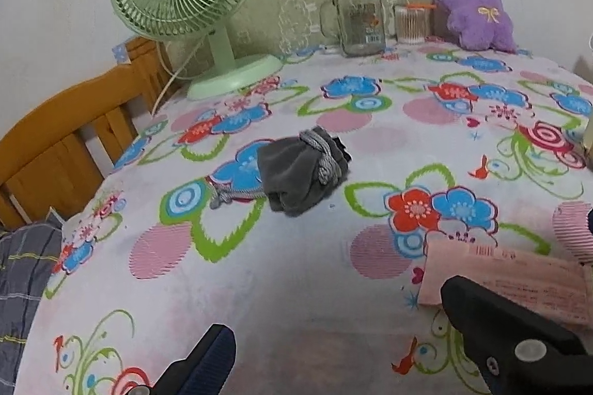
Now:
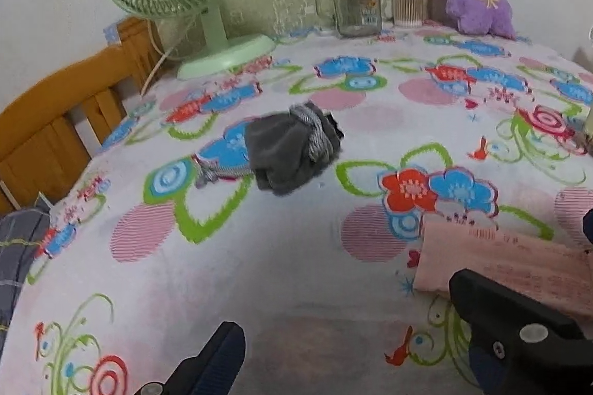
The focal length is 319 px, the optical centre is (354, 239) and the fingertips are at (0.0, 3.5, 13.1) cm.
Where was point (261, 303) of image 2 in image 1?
[277, 318]
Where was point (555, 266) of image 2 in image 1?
[551, 278]
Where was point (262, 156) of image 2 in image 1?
[275, 180]
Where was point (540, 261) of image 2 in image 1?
[537, 275]
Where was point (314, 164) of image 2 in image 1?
[324, 187]
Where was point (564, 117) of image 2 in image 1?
[563, 132]
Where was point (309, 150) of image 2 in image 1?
[319, 173]
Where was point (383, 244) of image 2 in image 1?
[389, 262]
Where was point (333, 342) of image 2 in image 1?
[343, 353]
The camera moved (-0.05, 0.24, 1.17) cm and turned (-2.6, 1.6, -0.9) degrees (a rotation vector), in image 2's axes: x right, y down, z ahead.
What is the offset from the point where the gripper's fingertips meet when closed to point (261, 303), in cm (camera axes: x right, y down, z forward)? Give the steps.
Match in image 1: (277, 318)
Lens distortion: small
Corrected for the turn = (277, 318) rotated by (2.6, -1.6, 0.9) degrees = (267, 302)
Parallax in x = 267 - 261 = 6 px, too small to triangulate
Depth by eye ~ 14.0 cm
Right of the camera ~ -4.3 cm
Down from the camera ~ 2.9 cm
From the fingertips = (right, down, depth) - fingertips = (-4.3, 2.9, 14.0) - (0.0, 3.5, 13.1) = (-4.3, -0.6, 0.9) cm
Between the fingers? maybe
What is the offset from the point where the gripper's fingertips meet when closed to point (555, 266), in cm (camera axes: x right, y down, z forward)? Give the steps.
Match in image 1: (551, 278)
Lens distortion: large, but it has little effect on this depth
Corrected for the turn = (551, 278) rotated by (2.6, -1.6, 0.9) degrees = (538, 266)
Parallax in x = 538 - 555 = -17 px
Pixels from centre = 538 - 354 = 184 px
Depth = (focal length * move right - pixels from centre * move ahead) / parallax = (319 * (-0.05) - 184 * 1.17) / (-17) = (-15.95 - 215.28) / (-17) = -231.23 / (-17) = 13.6 cm
Right of the camera ~ 10.0 cm
Down from the camera ~ 1.3 cm
From the fingertips = (right, down, depth) - fingertips = (10.0, 1.3, 13.6) - (0.0, 3.5, 13.1) = (10.0, -2.2, 0.5) cm
Between the fingers? no
